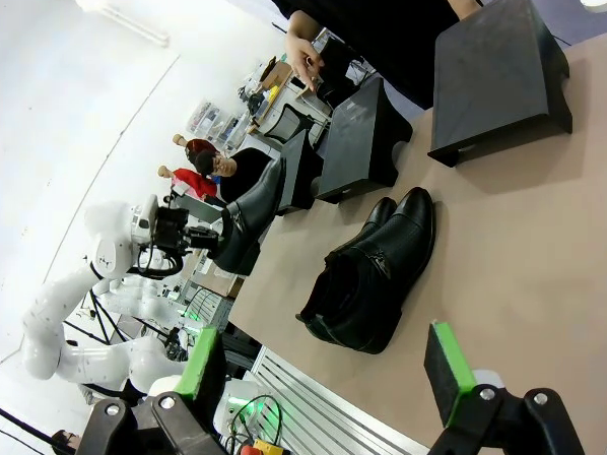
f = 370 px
<question>From the camera, how far is the spot at pixel [563, 146] in millimetres?</question>
<answer>Estimated at 370 mm.</answer>
<question>Find the distance between the spot at pixel [21, 264] and the camera. In millimetres, please.</question>
<answer>Close to 3857 mm.</answer>
<question>What's the camera depth reading for the spot at pixel [49, 178] in millimetres?</question>
<answer>Roughly 4057 mm.</answer>
<question>Tell me how far into the scene the spot at pixel [548, 448] sits, measured from the camera. In millimetres, please.</question>
<answer>The spot at pixel [548, 448] sits about 70 mm away.</answer>
<question>For this image, determine the depth of the spot at pixel [162, 31]. In millimetres, please.</question>
<answer>Roughly 4493 mm.</answer>
<question>What's the range from the camera to the spot at pixel [507, 338] in millimetres?</question>
<answer>Around 332 mm.</answer>
